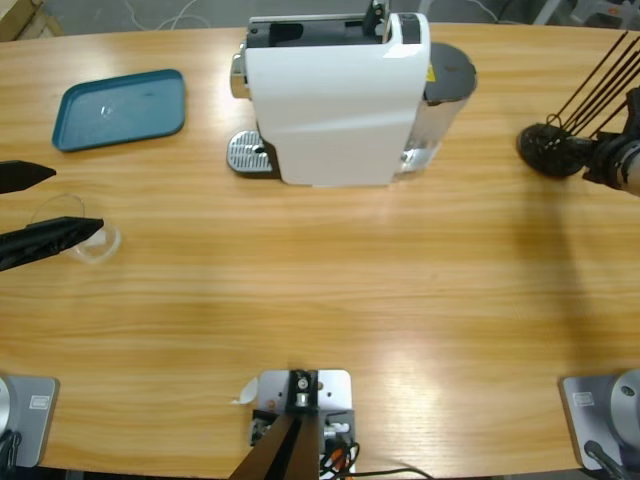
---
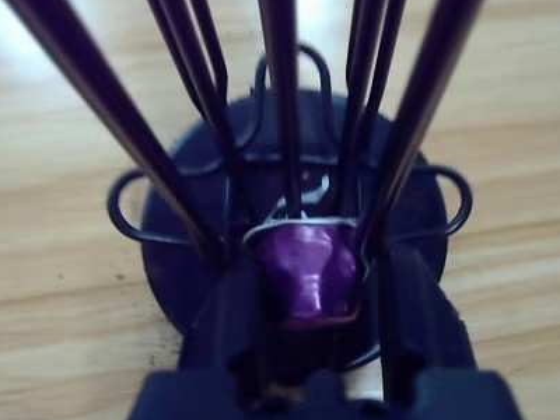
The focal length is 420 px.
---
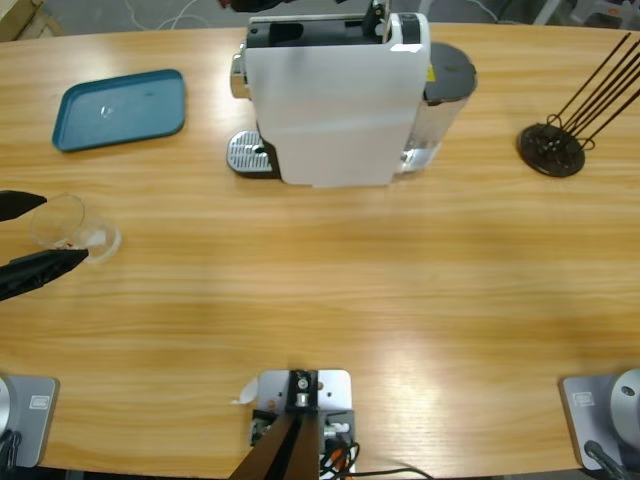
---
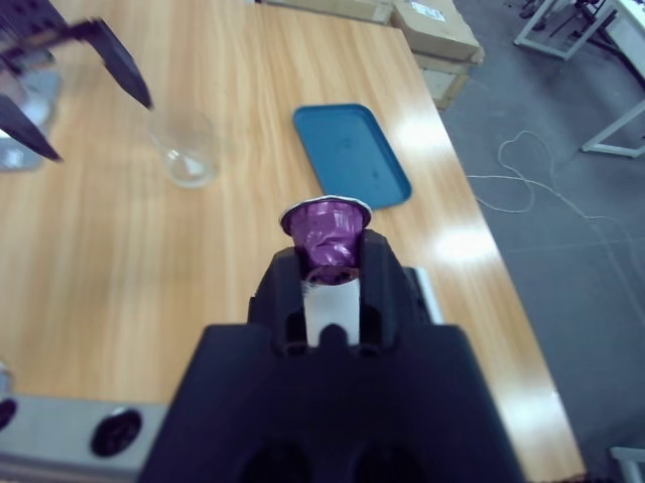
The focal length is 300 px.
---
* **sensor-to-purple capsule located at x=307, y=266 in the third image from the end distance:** 0.113 meters
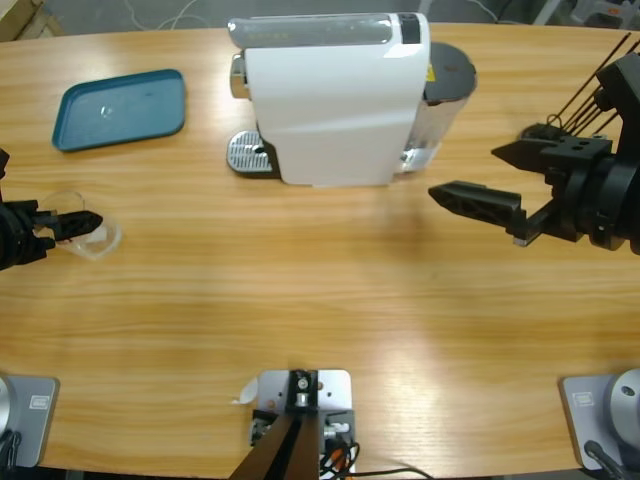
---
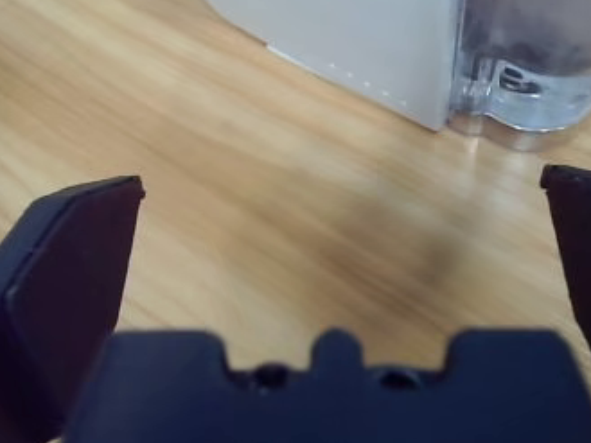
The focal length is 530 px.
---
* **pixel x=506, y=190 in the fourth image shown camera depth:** 1.863 meters
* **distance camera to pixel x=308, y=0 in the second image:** 0.199 meters
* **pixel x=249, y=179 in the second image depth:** 0.158 meters
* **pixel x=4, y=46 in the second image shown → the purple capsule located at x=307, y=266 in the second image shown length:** 0.166 meters
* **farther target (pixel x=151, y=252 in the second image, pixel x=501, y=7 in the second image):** Pixel x=501, y=7 in the second image
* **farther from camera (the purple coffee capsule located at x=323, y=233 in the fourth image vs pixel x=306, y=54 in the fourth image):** Pixel x=306, y=54 in the fourth image
